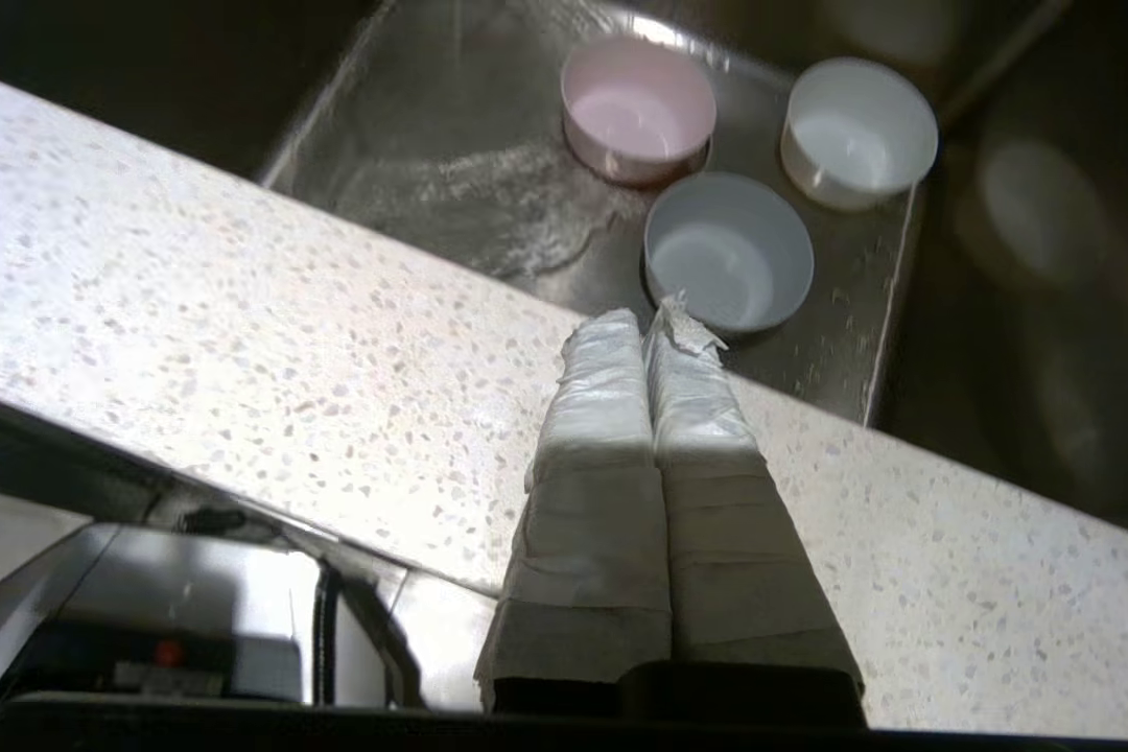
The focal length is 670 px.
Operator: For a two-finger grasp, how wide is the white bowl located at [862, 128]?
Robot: 4.4 in
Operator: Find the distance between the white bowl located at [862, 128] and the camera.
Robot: 21.1 in
